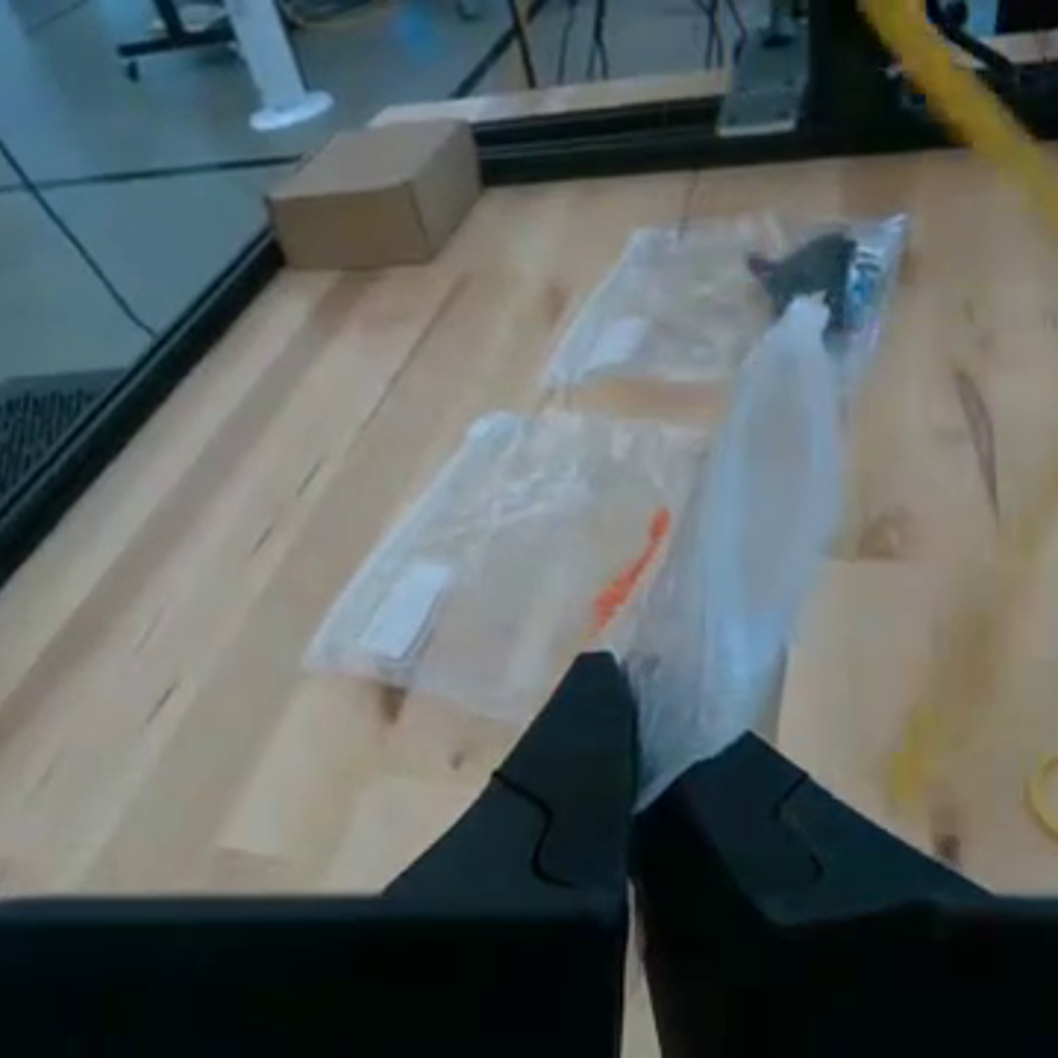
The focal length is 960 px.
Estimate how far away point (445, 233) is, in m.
0.61
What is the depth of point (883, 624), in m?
0.33
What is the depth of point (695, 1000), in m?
0.07
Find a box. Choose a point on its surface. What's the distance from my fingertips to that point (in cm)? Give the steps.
Where the fingertips would meet: at (622, 704), depth ≈ 11.0 cm
Box: at (371, 204), depth ≈ 58.3 cm
Ahead = object depth - fingertip depth = 58.3 - 11.0 = 47.3 cm
Right of the fingertips ≈ -10.9 cm
Down from the fingertips ≈ -22.4 cm
Distance = sqrt(ahead^2 + right^2 + down^2) = sqrt(47.3^2 + (-10.9)^2 + (-22.4)^2) = 53.5 cm
